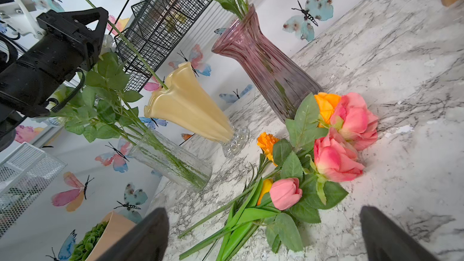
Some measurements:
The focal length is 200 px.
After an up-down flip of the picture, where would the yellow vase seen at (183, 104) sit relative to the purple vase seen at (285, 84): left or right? Left.
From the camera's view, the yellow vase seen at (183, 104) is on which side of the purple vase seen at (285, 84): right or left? Left.
